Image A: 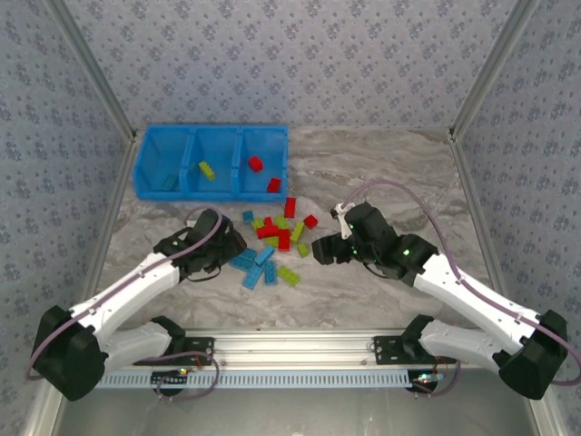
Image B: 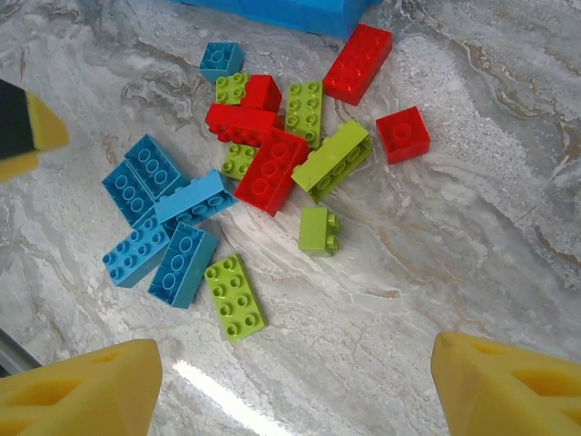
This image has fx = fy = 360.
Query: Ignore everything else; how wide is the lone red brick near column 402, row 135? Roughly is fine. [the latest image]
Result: 33 mm.
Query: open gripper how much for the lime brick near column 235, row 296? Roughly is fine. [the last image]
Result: 32 mm.
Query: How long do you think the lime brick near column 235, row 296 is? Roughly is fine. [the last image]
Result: 62 mm.
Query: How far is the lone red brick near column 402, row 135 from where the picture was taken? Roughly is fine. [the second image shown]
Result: 263 mm.
